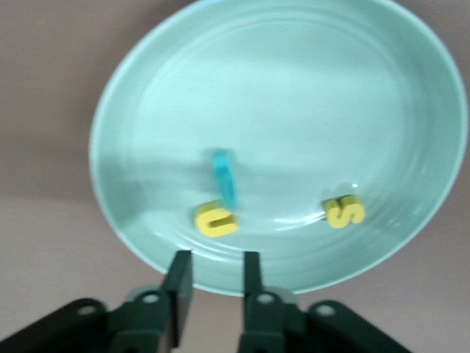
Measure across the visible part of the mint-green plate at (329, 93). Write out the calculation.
Actual size ≈ 19.2 cm
Edges: (91, 144), (466, 127)
Apparent size = sqrt((466 - 91)^2 + (144 - 127)^2) = 375 px
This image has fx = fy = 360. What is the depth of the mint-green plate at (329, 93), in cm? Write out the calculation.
Distance from the camera = focal length * actual size / apparent size = 360 * 19.2 / 375 = 18.4 cm
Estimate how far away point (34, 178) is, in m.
0.21
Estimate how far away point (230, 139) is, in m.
0.20
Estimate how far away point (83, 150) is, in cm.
20.7
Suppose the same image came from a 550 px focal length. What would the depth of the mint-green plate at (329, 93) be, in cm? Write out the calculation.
Distance from the camera = focal length * actual size / apparent size = 550 * 19.2 / 375 = 28.2 cm
